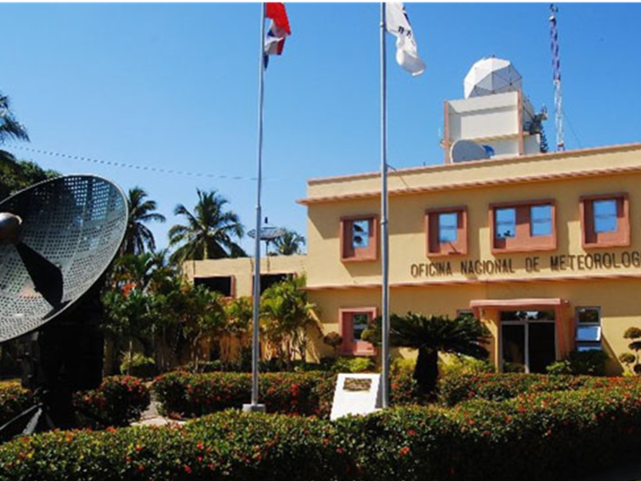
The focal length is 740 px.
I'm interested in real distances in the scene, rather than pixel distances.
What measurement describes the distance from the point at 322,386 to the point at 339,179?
12.2 m

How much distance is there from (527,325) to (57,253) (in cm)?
1689

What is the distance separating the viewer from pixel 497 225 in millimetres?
23969

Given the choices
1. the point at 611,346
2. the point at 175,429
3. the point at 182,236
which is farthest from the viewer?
the point at 182,236

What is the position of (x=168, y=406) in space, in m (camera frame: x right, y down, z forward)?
(-3.42, 3.72, 16.62)

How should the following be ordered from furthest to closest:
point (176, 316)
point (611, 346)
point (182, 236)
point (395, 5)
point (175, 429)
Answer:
point (182, 236)
point (176, 316)
point (611, 346)
point (395, 5)
point (175, 429)

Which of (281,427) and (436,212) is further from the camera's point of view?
(436,212)

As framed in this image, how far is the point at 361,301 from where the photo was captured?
1028 inches

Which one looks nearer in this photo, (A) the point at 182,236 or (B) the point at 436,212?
(B) the point at 436,212

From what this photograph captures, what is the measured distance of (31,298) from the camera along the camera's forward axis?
9.66m

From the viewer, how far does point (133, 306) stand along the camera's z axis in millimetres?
28172

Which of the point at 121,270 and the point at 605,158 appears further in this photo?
the point at 121,270

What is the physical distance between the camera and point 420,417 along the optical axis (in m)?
8.01

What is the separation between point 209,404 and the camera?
1589 cm

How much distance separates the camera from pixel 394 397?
16.5 m

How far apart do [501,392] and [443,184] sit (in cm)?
1033

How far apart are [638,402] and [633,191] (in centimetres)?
1245

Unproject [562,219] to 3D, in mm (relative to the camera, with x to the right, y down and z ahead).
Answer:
(7509, -659, 22922)

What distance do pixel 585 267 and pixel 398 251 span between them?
6.17m

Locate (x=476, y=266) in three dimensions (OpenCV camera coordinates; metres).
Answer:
(5.10, 0.86, 24.11)

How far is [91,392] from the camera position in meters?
13.7

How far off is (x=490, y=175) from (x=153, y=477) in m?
20.0

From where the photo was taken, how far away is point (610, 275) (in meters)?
21.9
